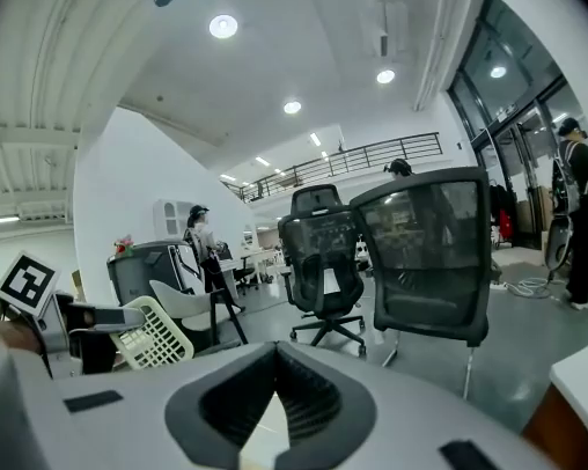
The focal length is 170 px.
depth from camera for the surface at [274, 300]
~268.5cm
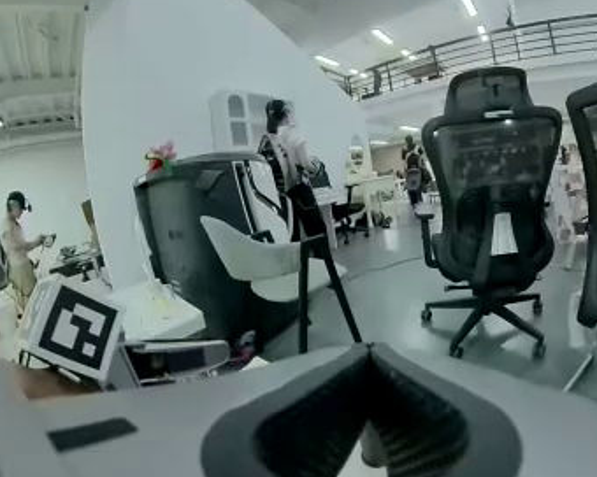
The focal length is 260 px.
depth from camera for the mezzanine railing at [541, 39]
~286.8cm
